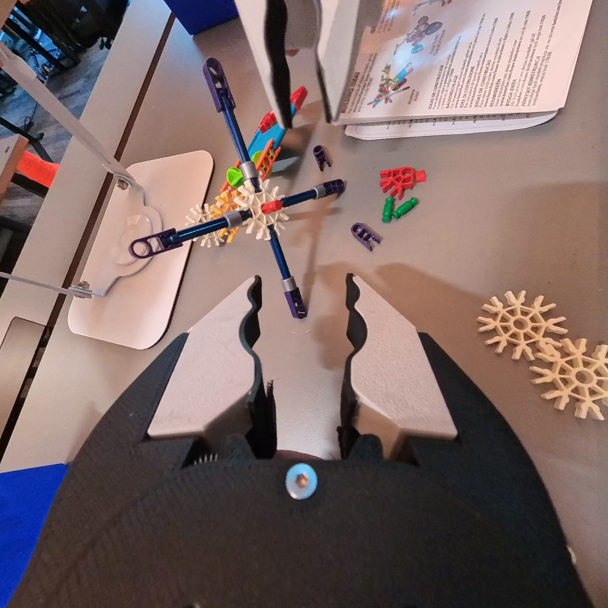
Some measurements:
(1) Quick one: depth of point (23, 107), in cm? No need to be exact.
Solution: 330
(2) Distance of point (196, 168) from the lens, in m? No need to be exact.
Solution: 0.29
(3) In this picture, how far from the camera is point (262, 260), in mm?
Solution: 222
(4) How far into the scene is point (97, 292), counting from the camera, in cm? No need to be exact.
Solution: 29
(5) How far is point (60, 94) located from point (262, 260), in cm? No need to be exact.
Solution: 462
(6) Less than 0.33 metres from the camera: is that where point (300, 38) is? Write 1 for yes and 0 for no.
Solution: 1
